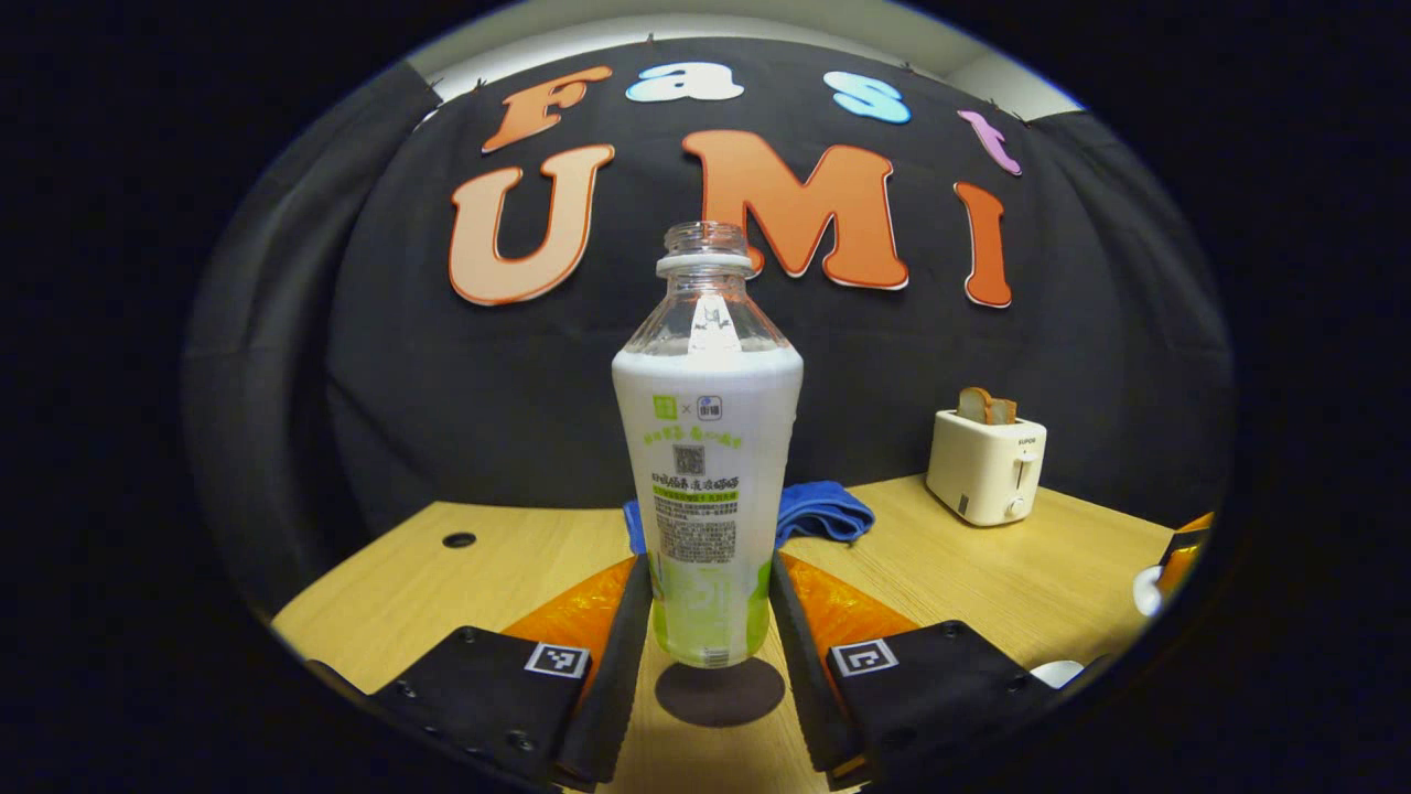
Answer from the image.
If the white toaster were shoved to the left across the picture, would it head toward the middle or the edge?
The middle
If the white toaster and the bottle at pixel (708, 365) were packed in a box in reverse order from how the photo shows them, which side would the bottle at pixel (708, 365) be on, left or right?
Right
